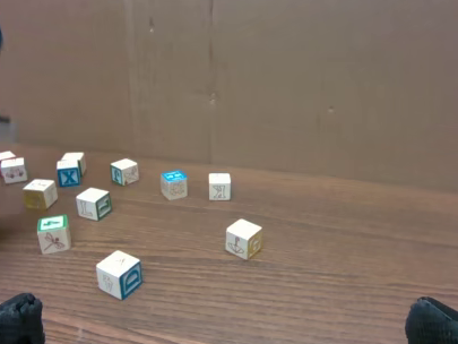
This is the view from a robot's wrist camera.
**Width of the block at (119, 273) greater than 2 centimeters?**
yep

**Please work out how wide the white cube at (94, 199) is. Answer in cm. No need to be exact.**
4 centimeters

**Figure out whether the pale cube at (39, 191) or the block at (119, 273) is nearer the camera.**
the block

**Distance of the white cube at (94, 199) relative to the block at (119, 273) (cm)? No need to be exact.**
16 centimeters

